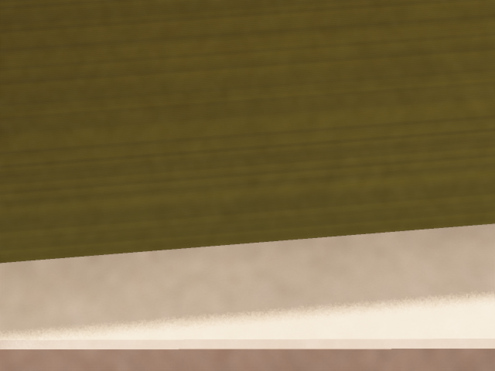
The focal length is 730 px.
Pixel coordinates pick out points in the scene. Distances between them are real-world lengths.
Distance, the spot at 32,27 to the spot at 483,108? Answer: 0.156 m
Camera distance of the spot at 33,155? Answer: 0.253 m
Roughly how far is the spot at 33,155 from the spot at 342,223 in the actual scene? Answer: 0.113 m
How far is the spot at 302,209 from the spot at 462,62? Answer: 0.076 m
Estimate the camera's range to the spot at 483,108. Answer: 0.257 m
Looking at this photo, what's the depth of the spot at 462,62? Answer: 0.250 m
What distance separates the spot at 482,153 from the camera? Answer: 0.263 m
